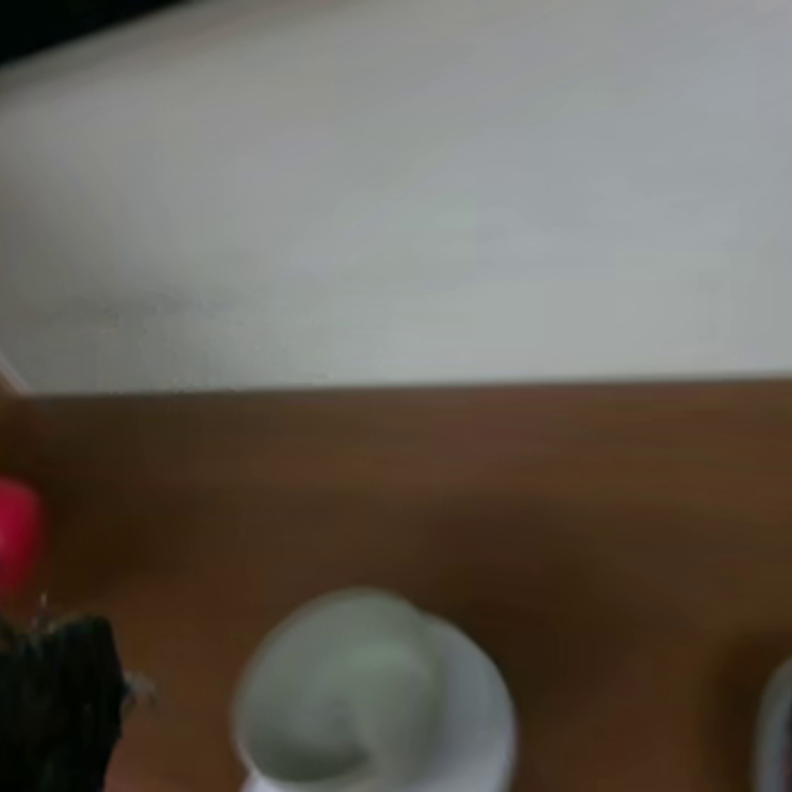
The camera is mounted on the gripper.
[request] Relative to the gripper, how far over to the left or right is the white bowl at (x=335, y=707)? In millimetres, please. Format: JSON Positive means right.
[reply] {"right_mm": -82}
[request] In the image seen by the wrist camera, must the arm shift upward or downward to aim at the white bowl at (x=335, y=707)? Format: JSON
[reply] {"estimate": "down"}
[request] The white bowl at (x=335, y=707) is how far from the camera? In millimetres, please. Format: JSON
[reply] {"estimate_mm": 430}
